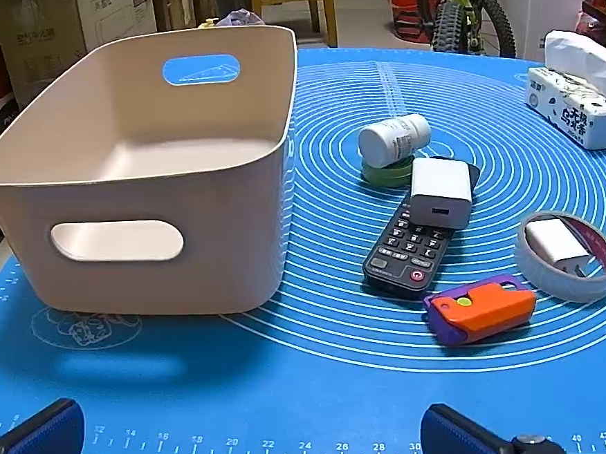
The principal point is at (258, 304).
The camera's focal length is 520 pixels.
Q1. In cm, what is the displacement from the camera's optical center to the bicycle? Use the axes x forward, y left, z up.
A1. [86.5, -39.6, 56.0]

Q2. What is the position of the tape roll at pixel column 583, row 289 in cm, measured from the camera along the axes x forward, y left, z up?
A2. [31.6, -23.2, -0.2]

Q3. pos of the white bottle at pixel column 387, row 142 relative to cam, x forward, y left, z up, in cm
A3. [40.8, -10.8, 11.9]

